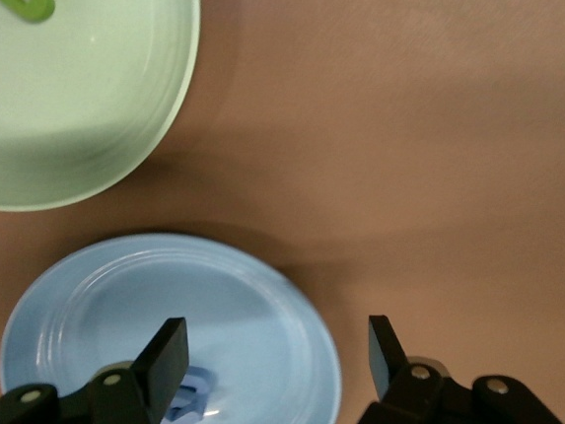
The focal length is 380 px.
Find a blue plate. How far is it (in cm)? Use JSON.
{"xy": [92, 311], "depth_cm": 22.4}
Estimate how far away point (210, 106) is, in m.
0.20
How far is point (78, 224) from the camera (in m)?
0.22
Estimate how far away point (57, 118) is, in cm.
20.2
